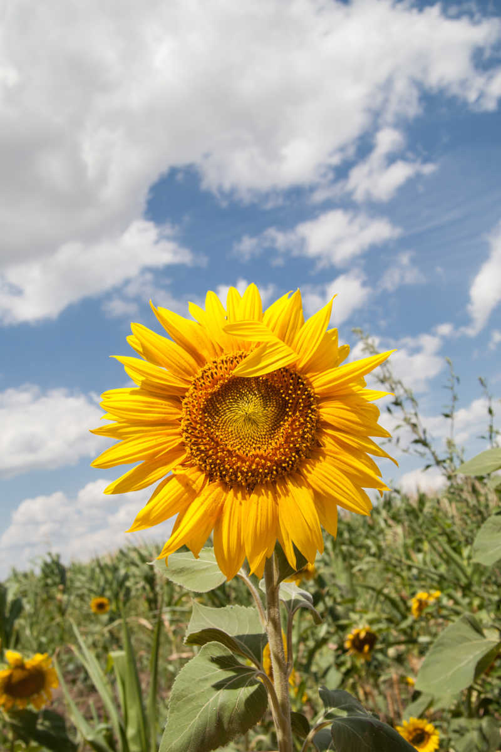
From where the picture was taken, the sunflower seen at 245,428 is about 54 centimeters away.
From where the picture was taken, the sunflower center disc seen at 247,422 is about 54 centimeters away.
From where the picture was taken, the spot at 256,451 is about 53 centimeters away.
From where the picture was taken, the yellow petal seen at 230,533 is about 52 centimeters away.
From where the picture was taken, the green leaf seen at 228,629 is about 57 centimeters away.
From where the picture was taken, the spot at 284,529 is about 51 centimeters away.
